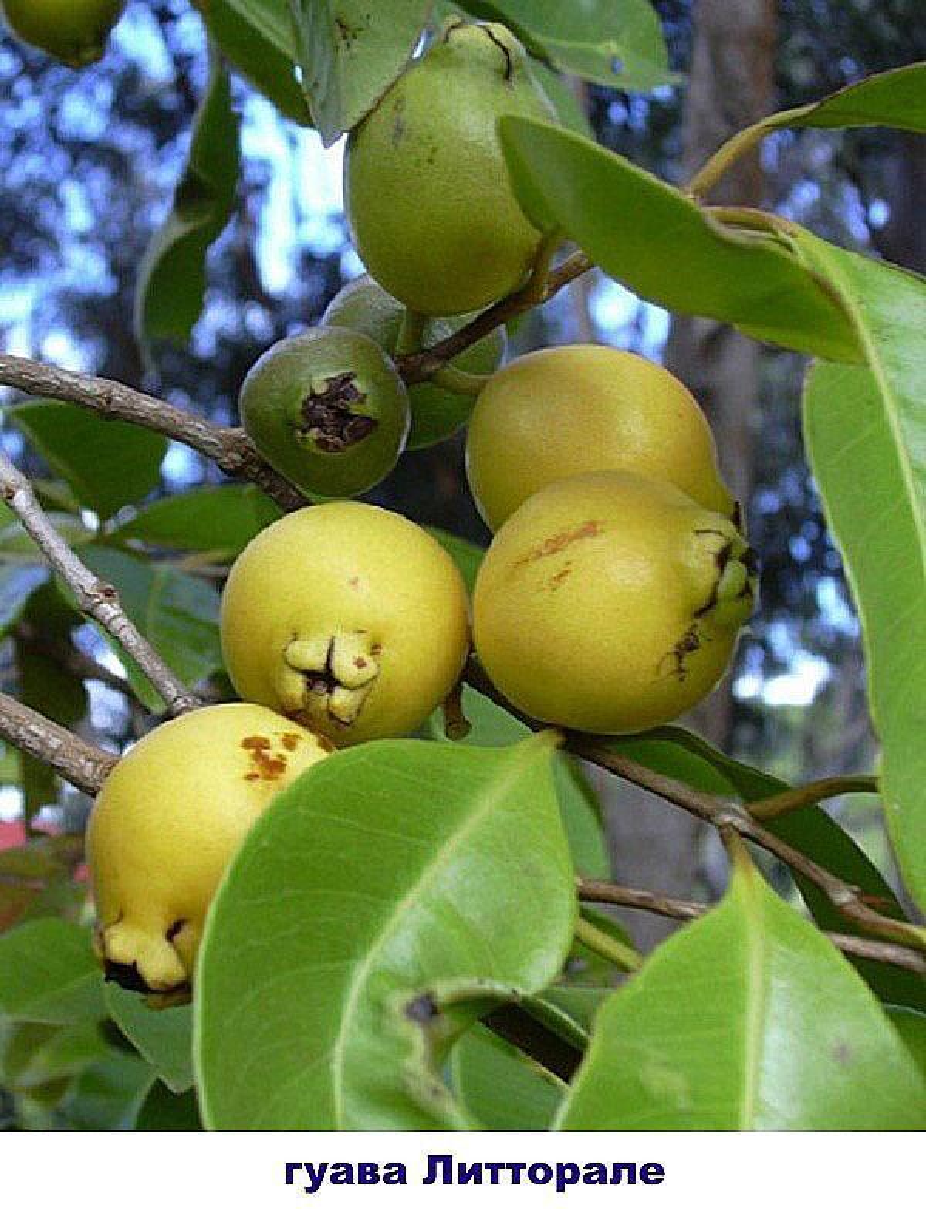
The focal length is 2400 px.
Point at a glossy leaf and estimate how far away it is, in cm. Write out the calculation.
Pixel: (880, 511)
Edge pixels: (857, 257), (922, 905)
Size in the image = sqrt((922 - 857)**2 + (905 - 257)**2) = 651 px
True size ~ 8.3 cm
Depth = focal length * true size / size in the image = 2400 * 8.3 / 651 = 30.6 cm
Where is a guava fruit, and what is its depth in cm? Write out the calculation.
Pixel: (443, 176)
Edge pixels: (425, 312), (468, 25)
Size in the image = sqrt((468 - 425)**2 + (312 - 25)**2) = 290 px
True size ~ 4.0 cm
Depth = focal length * true size / size in the image = 2400 * 4.0 / 290 = 33.1 cm
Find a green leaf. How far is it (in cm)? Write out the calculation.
Pixel: (377, 933)
Edge pixels: (216, 1127), (540, 738)
Size in the image = sqrt((540 - 216)**2 + (1127 - 738)**2) = 506 px
True size ~ 6.0 cm
Depth = focal length * true size / size in the image = 2400 * 6.0 / 506 = 28.5 cm
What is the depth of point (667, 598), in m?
0.314
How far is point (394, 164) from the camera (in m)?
0.332
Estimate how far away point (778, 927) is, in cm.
29.4
